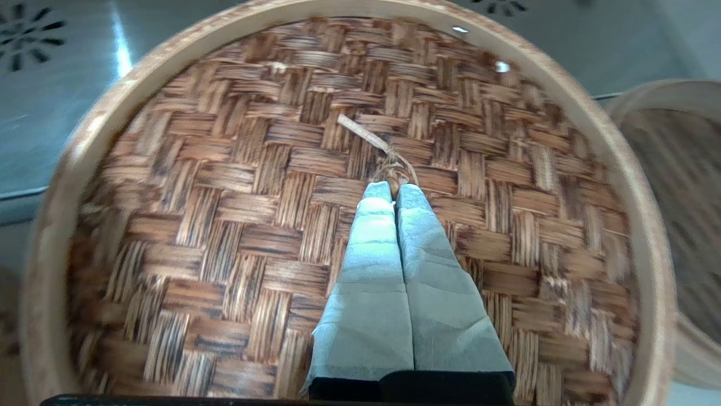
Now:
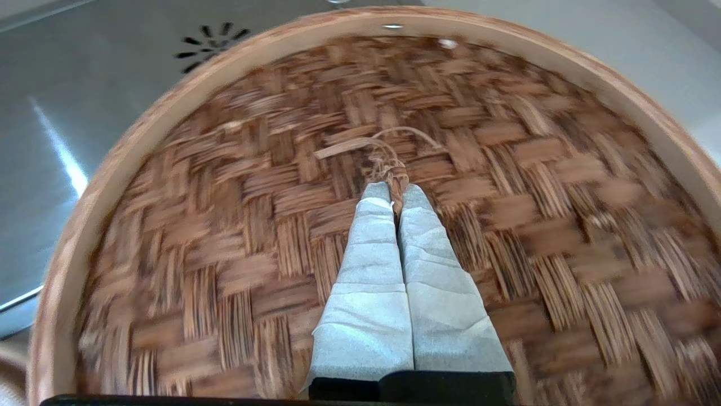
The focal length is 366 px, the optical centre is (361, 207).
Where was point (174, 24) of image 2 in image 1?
out of view
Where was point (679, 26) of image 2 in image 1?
out of view
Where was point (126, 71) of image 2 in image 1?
out of view
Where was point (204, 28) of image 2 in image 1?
out of view
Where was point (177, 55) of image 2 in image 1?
out of view
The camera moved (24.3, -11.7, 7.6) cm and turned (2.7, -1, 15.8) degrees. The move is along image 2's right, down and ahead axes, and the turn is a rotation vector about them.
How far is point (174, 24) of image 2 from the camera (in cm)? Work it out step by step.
In image 1: out of view, so can't triangulate
Depth by eye ≈ 37.4 cm
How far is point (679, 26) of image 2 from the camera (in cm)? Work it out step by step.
In image 1: out of view, so can't triangulate
Depth by eye ≈ 36.4 cm
